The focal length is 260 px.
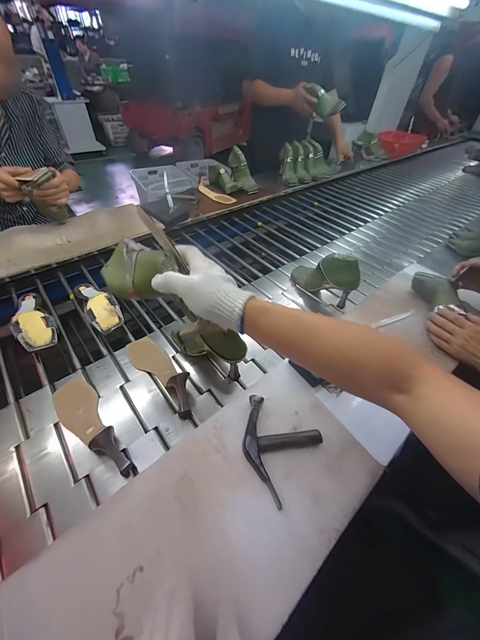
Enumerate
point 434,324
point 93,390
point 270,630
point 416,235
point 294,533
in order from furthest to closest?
1. point 416,235
2. point 434,324
3. point 93,390
4. point 294,533
5. point 270,630

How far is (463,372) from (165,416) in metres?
0.644

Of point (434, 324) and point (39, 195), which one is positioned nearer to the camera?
point (434, 324)

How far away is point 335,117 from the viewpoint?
4.978 ft

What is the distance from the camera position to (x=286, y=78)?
5.432ft

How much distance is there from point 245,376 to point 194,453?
0.210 metres

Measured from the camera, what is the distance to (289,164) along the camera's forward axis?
1.333 meters

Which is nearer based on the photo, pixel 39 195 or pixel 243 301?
pixel 243 301

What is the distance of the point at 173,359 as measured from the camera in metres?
0.618

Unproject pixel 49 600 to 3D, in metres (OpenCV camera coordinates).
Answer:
(-0.225, 0.331, 0.305)

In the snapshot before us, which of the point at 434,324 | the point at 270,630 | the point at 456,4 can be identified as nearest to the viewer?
the point at 270,630

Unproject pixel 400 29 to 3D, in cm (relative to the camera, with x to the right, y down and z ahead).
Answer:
(100.8, -182.5, 161.8)

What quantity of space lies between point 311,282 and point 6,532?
812 mm

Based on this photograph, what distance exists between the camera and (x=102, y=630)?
0.961ft

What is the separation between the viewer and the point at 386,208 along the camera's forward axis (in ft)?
4.345

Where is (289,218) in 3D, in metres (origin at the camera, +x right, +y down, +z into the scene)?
(0.229, -0.473, 1.199)

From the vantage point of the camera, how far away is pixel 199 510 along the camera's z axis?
0.367m

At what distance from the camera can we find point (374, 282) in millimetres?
862

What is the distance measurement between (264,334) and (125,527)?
1.087ft

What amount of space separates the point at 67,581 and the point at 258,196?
1.333 m

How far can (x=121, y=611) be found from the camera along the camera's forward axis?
0.997ft

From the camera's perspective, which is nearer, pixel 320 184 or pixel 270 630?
pixel 270 630

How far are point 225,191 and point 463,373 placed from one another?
3.548 ft
